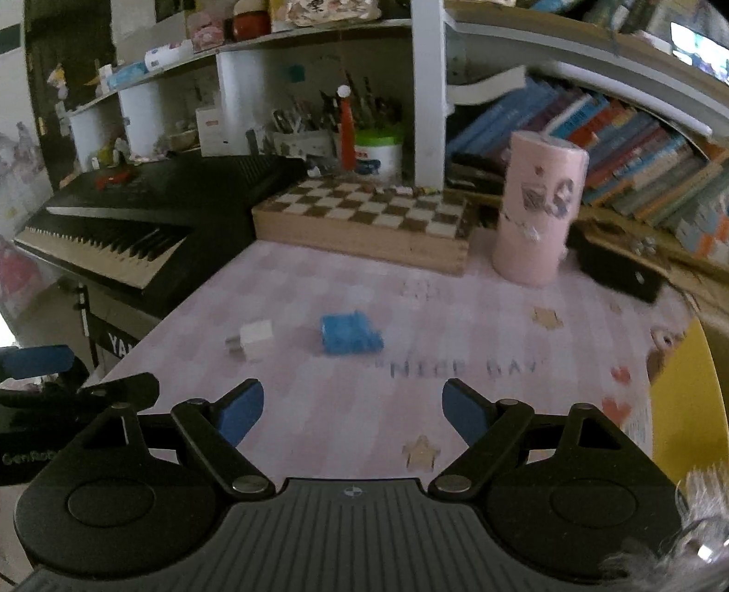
Give the depth of the adapter at (254, 339) relative to the camera. (Unit: cm) Roughly is fine. Use a full sentence. Answer: The distance from the camera to the adapter at (254, 339) is 27 centimetres.
Work out how far the blue toy at (350, 333) is from the camera's viewpoint. (Unit: cm) Roughly is fine. Use a full sentence. Answer: The scene depth at the blue toy at (350, 333) is 28 centimetres.
If you measured straight from the blue toy at (350, 333) to the adapter at (254, 339) with a ruler, what would you get? (Unit: cm) Roughly is fine. Use a full sentence. Answer: Measured point to point, the blue toy at (350, 333) and the adapter at (254, 339) are 8 centimetres apart.
Could you check if the spot at (295, 263) is closer to the camera than 50 centimetres? (yes/no) Answer: Yes.
If I'm looking through this camera, how far away is the spot at (314, 45)? (Unit: cm) Roughly is fine. Use a full sentence. Answer: The camera is separated from the spot at (314, 45) by 65 centimetres.
